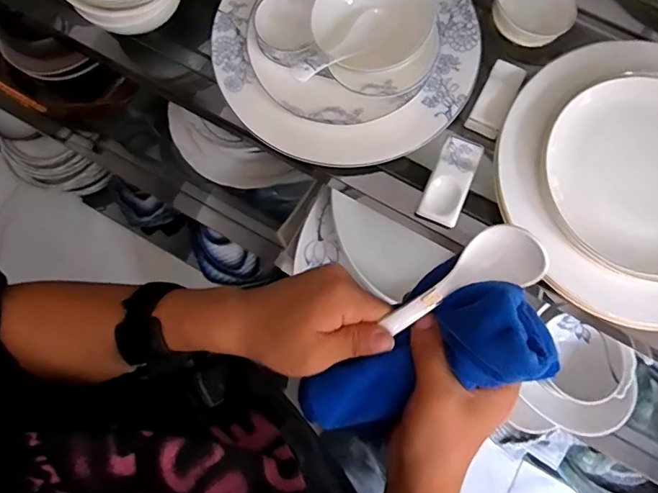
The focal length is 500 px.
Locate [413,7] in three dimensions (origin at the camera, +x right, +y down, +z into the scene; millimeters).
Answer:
(81, -228, 450)

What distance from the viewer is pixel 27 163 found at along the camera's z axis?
118.9 centimetres

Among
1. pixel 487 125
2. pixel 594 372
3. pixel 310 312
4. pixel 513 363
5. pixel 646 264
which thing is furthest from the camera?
pixel 594 372

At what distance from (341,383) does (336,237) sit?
13.48 inches

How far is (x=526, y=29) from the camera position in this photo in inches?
18.03

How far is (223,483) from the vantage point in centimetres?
37.7

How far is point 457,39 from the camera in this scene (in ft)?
1.553

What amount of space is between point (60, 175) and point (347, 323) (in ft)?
3.749

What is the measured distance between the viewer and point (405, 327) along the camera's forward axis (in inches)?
13.19

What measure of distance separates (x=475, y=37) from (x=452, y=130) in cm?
10.1

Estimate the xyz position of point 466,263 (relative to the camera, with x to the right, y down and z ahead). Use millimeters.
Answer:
(87, 10, 315)

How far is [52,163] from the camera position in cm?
119.4

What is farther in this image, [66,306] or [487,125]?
[487,125]

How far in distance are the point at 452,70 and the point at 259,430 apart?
14.78 inches

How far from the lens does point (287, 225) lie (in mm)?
738

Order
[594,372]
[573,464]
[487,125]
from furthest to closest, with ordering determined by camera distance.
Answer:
[573,464]
[594,372]
[487,125]

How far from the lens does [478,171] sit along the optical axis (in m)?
0.465

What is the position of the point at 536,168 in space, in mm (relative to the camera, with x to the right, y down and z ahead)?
(190, -73, 445)

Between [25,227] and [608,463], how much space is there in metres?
1.732

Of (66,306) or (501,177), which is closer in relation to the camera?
(66,306)

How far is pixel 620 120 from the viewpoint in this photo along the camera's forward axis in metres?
0.432

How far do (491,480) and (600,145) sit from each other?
3.511 feet

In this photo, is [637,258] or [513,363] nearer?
[513,363]
